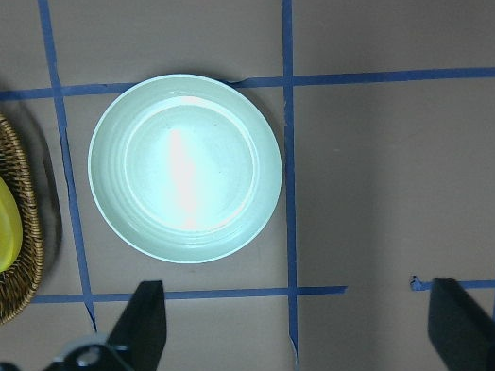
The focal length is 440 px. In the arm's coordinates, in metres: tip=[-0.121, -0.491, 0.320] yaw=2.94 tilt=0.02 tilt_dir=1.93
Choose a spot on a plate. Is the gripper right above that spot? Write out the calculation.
Plate: at (184, 163)
Going straight down, the gripper lands at: (279, 158)
Gap right in the picture ≈ -0.100 m
Gap up in the picture ≈ -0.006 m
Picture right, in the arm's axes = (cos(yaw), sin(yaw)) = (cos(2.94), sin(2.94)) = (-0.980, 0.200)
Picture up, in the arm's axes = (-sin(yaw), cos(yaw)) = (-0.200, -0.980)
Move = gap right × picture right + gap up × picture up = -0.100 × (-0.980, 0.200) + (-0.006) × (-0.200, -0.980) = (0.099, -0.014) m
Target = tip + move = (-0.121, -0.491) + (0.099, -0.014) = (-0.022, -0.505) m
Length of the move = √(0.099² + (-0.014)²) = 0.100 m
Lined up (within 0.02 m)? 0.100 ≥ 0.02, so no
